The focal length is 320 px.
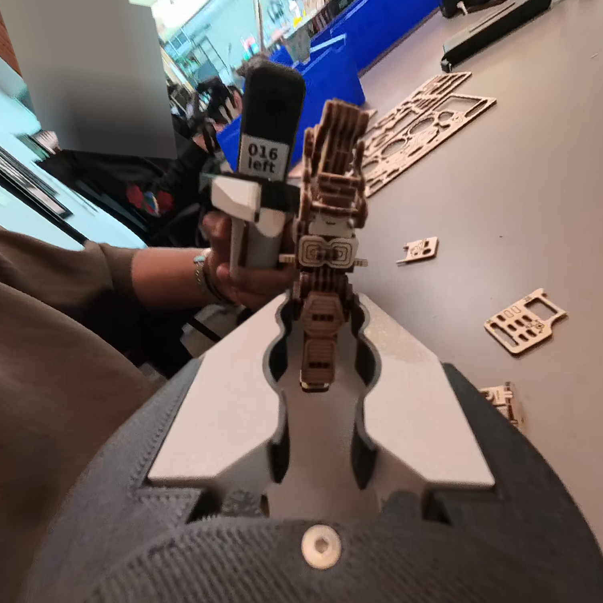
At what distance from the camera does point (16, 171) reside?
875mm

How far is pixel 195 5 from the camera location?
4.995m

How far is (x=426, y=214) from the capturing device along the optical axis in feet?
0.967

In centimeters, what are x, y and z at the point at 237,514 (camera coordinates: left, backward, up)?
(1.1, -5.5, -3.8)

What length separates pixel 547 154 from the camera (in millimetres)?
249

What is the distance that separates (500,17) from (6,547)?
71.9cm

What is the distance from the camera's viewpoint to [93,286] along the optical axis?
39.2 centimetres

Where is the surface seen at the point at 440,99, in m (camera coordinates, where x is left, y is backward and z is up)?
(-0.184, -0.431, 0.264)

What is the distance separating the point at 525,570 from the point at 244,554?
1.64 inches

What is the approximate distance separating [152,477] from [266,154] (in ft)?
0.880

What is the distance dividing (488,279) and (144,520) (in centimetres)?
22.0

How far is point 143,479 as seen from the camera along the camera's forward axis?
0.063 meters

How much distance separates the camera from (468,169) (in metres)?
0.300

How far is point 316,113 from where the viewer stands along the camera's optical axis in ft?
2.023

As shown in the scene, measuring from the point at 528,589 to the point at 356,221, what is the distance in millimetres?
107

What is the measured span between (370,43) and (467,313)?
862 millimetres

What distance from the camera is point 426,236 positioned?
273 mm

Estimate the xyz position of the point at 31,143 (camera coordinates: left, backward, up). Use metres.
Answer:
(2.765, -3.669, 1.610)
